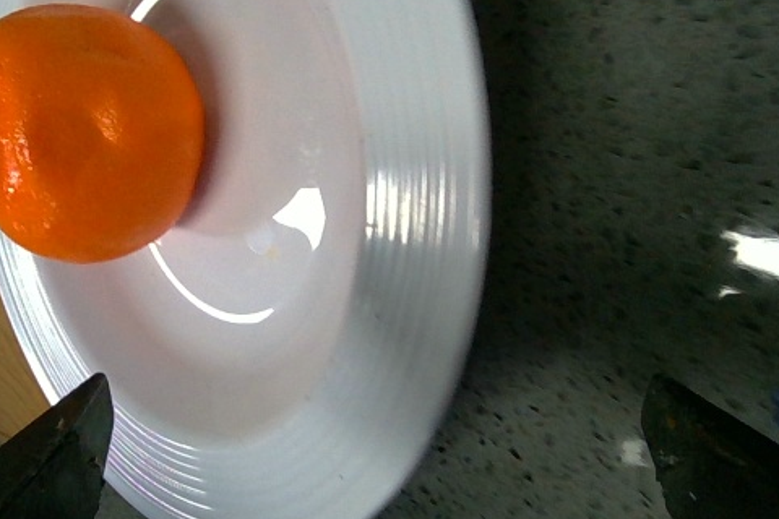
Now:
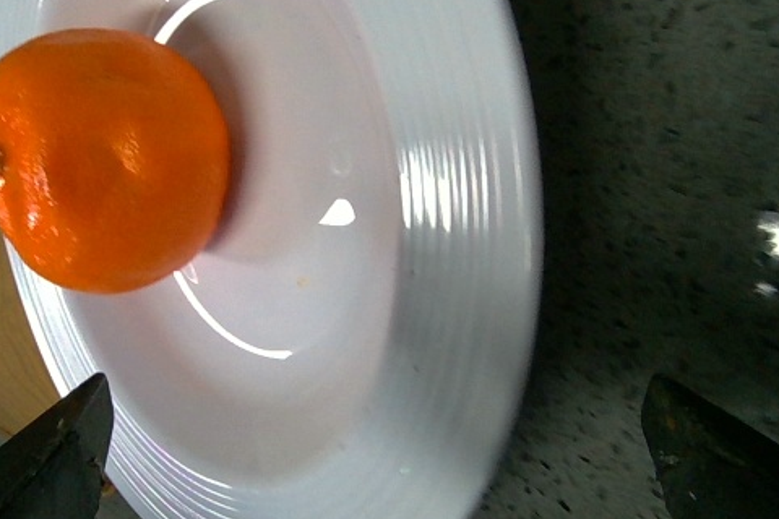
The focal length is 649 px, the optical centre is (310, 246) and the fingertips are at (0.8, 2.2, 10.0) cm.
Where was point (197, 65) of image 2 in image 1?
[173, 44]
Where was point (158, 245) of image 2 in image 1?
[134, 215]
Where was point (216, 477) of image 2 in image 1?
[182, 440]
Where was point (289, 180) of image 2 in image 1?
[260, 158]
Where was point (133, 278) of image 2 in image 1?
[109, 247]
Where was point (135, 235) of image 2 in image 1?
[112, 204]
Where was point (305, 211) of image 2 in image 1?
[275, 188]
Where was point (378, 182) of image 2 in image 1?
[344, 163]
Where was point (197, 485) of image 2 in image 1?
[164, 448]
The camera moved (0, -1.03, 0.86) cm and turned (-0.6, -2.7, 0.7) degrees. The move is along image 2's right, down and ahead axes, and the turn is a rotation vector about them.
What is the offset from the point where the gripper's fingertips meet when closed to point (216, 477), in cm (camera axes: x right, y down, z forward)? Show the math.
Same point in image 1: (182, 440)
Lens distortion: small
Without the rotation = (182, 440) rotated by (0.6, 2.7, -0.7) degrees = (216, 432)
Disparity in y = 432 - 477 = -45 px
Pixels from centre = 432 - 246 = 186 px
Depth = (focal length * move down - pixels from centre * move ahead) / disparity = (649 * (-1.03) - 186 * 0.86) / (-45) = (-668.47 - 159.96) / (-45) = -828.43 / (-45) = 18.4 cm
Right of the camera = (x - centre x) * depth / focal length = (216 - 310) * 18.4 / 649 = -2.7 cm
Down from the camera = (y - centre y) * depth / focal length = (477 - 246) * 18.4 / 649 = 6.5 cm
Offset = (right, down, depth) - fingertips = (-2.7, 6.5, 18.4) - (0.8, 2.2, 10.0) = (-3.5, 4.3, 8.4) cm
Would closing now pinch that exact spot? no
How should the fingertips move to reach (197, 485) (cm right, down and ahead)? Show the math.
Same point in image 1: (164, 448)
Lens distortion: small
Without the rotation = (164, 448) rotated by (0.6, 2.7, -0.7) degrees = (199, 440)
Disparity in y = 440 - 485 = -45 px
Pixels from centre = 440 - 246 = 194 px
Depth = (focal length * move down - pixels from centre * move ahead) / disparity = (649 * (-1.03) - 194 * 0.86) / (-45) = (-668.47 - 166.84) / (-45) = -835.31 / (-45) = 18.6 cm
Right of the camera = (x - centre x) * depth / focal length = (197 - 310) * 18.6 / 649 = -3.2 cm
Down from the camera = (y - centre y) * depth / focal length = (485 - 246) * 18.6 / 649 = 6.8 cm
Offset = (right, down, depth) - fingertips = (-3.2, 6.8, 18.6) - (0.8, 2.2, 10.0) = (-4.0, 4.6, 8.6) cm
Would closing now pinch that exact spot? no
